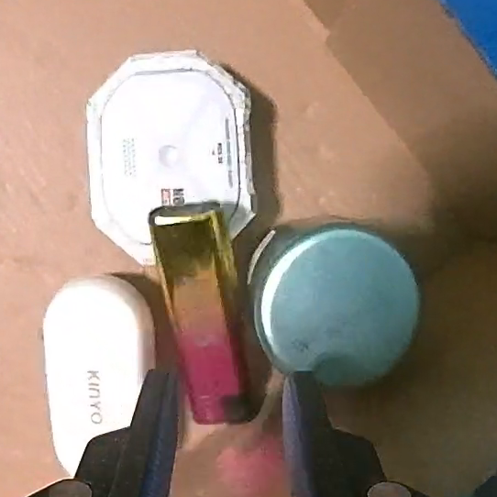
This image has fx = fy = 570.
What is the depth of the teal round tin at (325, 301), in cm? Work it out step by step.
Actual size ≈ 4.1 cm
Endpoints: (258, 281), (416, 328)
Size in the image = √((416 − 258)² + (328 − 281)²) = 165 px
Distance = focal length × actual size ÷ size in the image = 570 × 4.1 ÷ 165 = 14.2 cm
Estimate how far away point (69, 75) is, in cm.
18.9
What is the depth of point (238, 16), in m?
0.188
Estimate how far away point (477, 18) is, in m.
0.099
